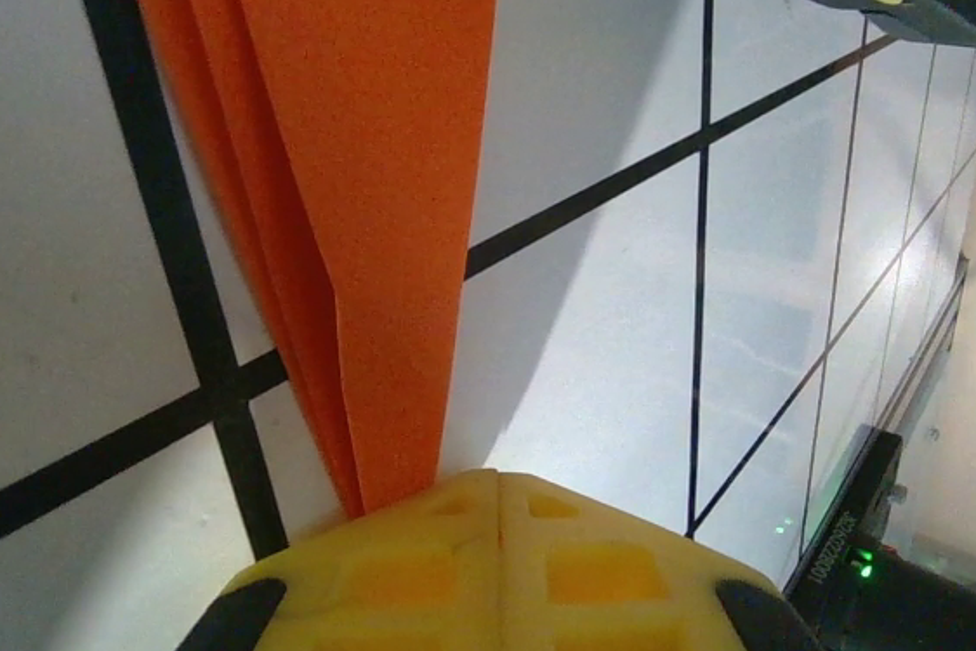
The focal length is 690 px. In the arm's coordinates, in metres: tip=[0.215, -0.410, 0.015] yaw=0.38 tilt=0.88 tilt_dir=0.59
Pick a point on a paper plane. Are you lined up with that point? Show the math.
Paper plane: at (365, 98)
Spot straight below the gripper: (463, 492)
Error right in the picture ≈ -0.016 m
Error up in the picture ≈ 0.055 m
Picture right, in the arm's axes = (cos(yaw), sin(yaw)) = (cos(0.38), sin(0.38)) = (0.929, 0.371)
Picture up, in the arm's axes = (-sin(yaw), cos(yaw)) = (-0.371, 0.929)
Move = error right * picture right + error up * picture up = -0.016 * (0.929, 0.371) + 0.055 * (-0.371, 0.929) = (-0.035, 0.045) m
Goal = tip + move = (0.215, -0.410) + (-0.035, 0.045) = (0.180, -0.365) m
Length of the move = sqrt((-0.035)^2 + 0.045^2) = 0.057 m
Lined up (within 0.02 m)? 0.057 >= 0.02, so no
